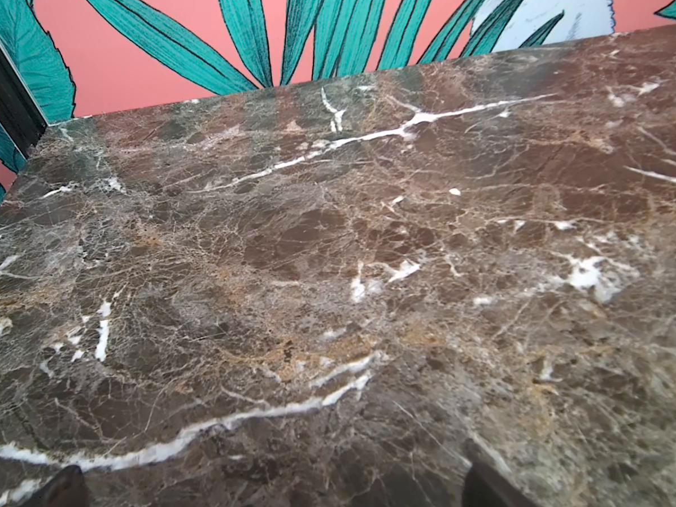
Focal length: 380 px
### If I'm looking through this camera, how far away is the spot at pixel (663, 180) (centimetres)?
about 26 centimetres

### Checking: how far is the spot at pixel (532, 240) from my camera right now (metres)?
about 0.24 metres

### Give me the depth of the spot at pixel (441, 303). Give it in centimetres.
about 21 centimetres

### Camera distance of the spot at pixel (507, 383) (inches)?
about 7 inches

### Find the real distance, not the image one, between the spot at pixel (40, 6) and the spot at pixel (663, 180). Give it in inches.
about 20 inches

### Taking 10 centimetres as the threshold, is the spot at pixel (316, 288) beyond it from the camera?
yes

